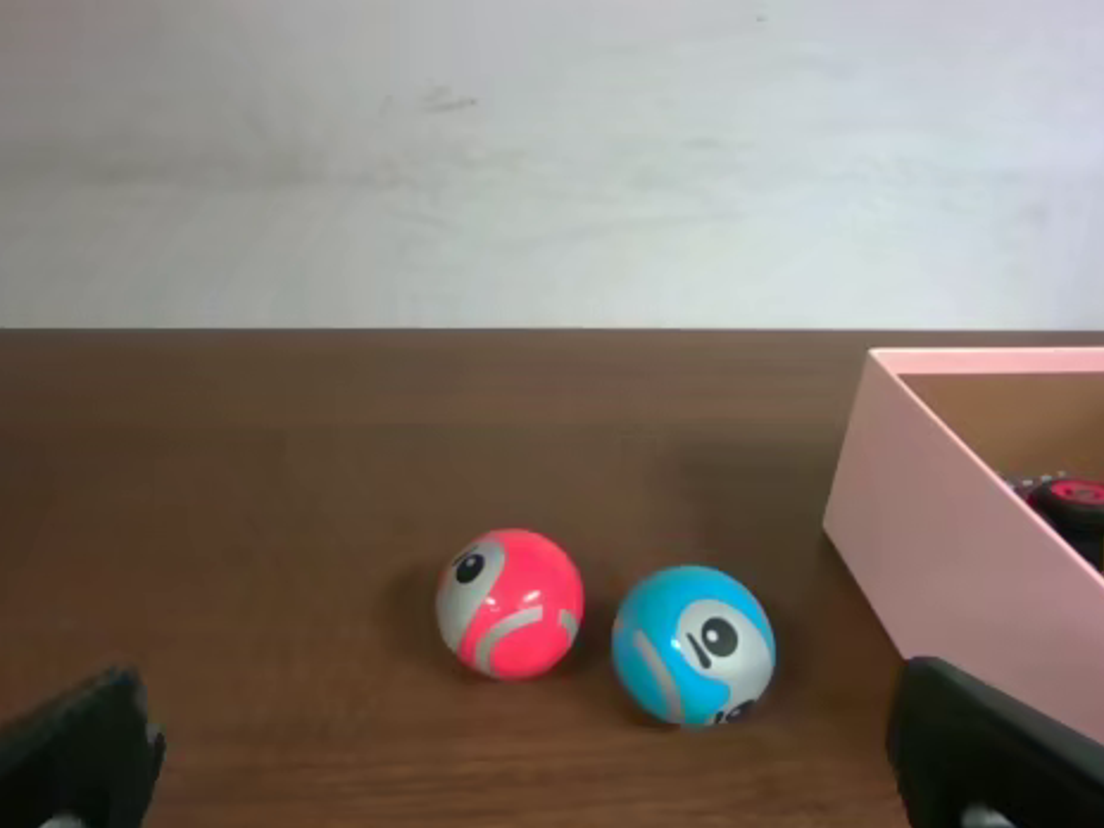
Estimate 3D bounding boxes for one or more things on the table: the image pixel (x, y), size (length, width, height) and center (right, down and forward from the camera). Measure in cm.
- blue ball: [693, 645]; [5.6, 3.6, 5.6]; [5.0, 9.4, 28.1] cm
- pink ball: [510, 605]; [5.4, 3.5, 5.6]; [-1.7, 8.2, 29.8] cm

